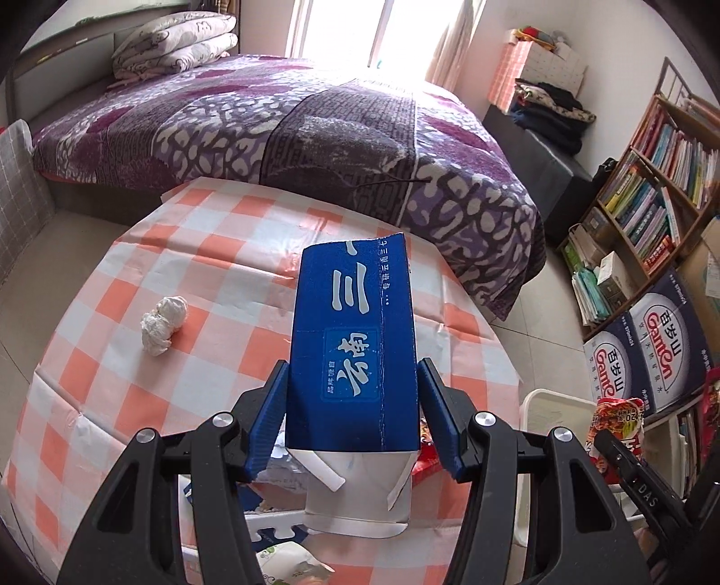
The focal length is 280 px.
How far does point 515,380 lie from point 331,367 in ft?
1.039

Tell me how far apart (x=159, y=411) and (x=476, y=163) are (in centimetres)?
65.4

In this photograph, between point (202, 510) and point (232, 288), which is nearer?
point (202, 510)

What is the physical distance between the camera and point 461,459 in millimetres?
61

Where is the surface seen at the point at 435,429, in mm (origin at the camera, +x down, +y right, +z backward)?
(45, 27, -84)

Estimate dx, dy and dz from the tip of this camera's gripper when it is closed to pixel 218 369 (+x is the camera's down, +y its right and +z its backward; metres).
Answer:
(0.037, -0.137, -0.118)

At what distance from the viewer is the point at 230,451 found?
0.062 m

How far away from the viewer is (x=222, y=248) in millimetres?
325

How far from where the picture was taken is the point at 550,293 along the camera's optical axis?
865mm

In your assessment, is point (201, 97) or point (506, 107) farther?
point (506, 107)

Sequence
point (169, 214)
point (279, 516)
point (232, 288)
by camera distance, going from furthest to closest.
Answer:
point (169, 214) → point (232, 288) → point (279, 516)

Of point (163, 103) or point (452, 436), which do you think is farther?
point (163, 103)

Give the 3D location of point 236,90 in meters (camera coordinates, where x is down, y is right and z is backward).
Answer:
(-0.572, -0.325, -0.552)

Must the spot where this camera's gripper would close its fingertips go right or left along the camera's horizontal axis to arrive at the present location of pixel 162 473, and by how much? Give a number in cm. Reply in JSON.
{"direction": "left", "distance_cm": 5.3}

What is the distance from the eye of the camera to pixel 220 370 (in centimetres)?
24.9

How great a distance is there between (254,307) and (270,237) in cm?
10.9

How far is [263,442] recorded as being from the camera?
0.072 m

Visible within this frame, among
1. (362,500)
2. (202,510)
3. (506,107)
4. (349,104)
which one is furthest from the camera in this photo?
(506,107)

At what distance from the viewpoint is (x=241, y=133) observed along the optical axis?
1.348 ft

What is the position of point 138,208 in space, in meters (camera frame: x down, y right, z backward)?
(-0.240, -0.576, -0.545)

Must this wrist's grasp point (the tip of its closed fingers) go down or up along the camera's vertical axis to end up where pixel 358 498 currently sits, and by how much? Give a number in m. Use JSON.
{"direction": "down", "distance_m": 0.051}

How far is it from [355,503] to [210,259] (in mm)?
314

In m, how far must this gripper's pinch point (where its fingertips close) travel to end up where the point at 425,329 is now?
0.214

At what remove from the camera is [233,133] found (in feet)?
1.345

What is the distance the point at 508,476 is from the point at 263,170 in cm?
51.5

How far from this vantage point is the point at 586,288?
758 millimetres

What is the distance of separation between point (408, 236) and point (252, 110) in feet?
1.351
